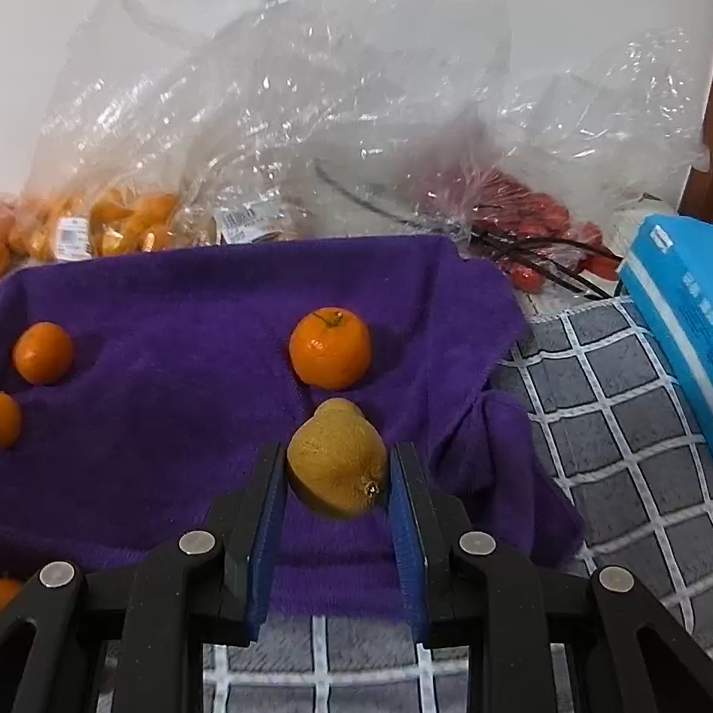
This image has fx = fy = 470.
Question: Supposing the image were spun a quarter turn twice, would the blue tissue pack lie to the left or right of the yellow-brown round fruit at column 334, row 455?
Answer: left

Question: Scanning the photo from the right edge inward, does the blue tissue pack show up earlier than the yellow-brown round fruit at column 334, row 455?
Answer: yes

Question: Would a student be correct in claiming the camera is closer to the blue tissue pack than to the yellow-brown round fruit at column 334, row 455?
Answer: no

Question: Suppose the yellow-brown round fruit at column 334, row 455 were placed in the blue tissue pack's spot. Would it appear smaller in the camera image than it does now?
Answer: yes

